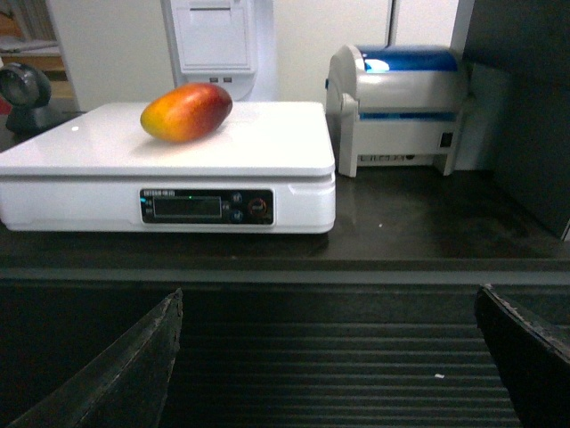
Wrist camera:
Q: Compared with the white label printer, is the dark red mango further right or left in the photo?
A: Left.
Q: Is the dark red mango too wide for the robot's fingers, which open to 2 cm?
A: Yep.
